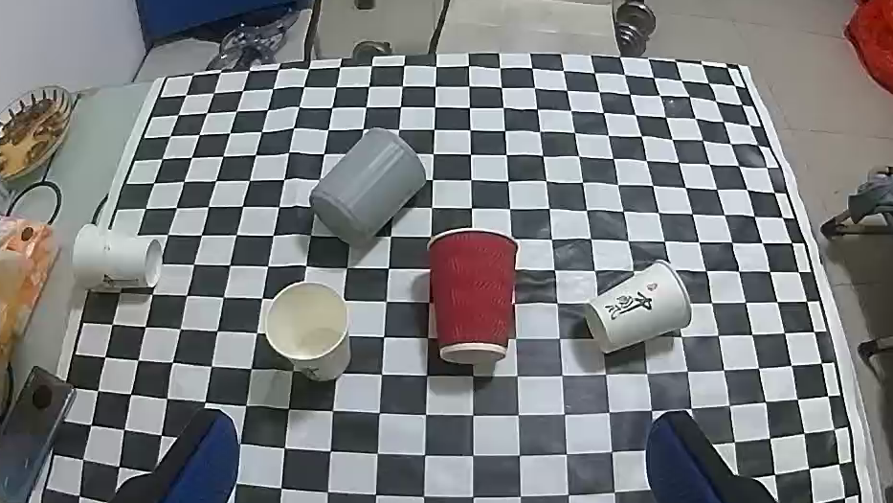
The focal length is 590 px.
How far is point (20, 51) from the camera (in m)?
0.795
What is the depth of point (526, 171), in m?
0.698
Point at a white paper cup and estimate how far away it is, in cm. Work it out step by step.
Location: (307, 329)
Opposite edges: (284, 358), (343, 299)
Span in pixels = sqrt((343 - 284)**2 + (358 - 299)**2) = 83 px
Physical span ~ 7.6 cm
Distance from the camera = focal length * physical span / span in pixels = 590 * 7.6 / 83 = 54.0 cm
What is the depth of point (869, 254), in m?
1.496
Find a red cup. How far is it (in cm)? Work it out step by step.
Location: (472, 306)
Opposite edges: (468, 365), (473, 229)
Span in pixels = sqrt((473 - 468)**2 + (365 - 229)**2) = 136 px
Physical span ~ 12.6 cm
Distance from the camera = focal length * physical span / span in pixels = 590 * 12.6 / 136 = 54.7 cm
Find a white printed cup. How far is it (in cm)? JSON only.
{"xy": [639, 317], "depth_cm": 54.0}
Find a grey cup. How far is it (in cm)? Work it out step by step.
Location: (369, 186)
Opposite edges: (327, 231), (407, 142)
Span in pixels = sqrt((407 - 327)**2 + (231 - 142)**2) = 120 px
Physical span ~ 12.6 cm
Distance from the camera = focal length * physical span / span in pixels = 590 * 12.6 / 120 = 62.0 cm
